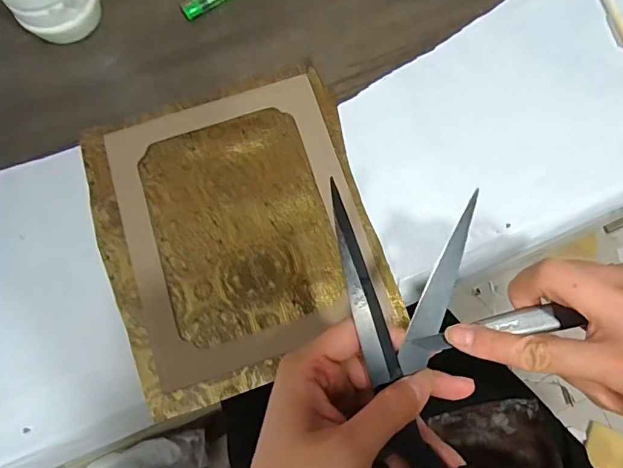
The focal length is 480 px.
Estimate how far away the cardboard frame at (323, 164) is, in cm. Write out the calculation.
Edges: (201, 105), (279, 356)
Real size ≈ 23.6 cm
Apparent size = √((279 - 201)² + (356 - 105)²) = 263 px
Depth = focal length · real size / apparent size = 480 · 23.6 / 263 = 43.1 cm
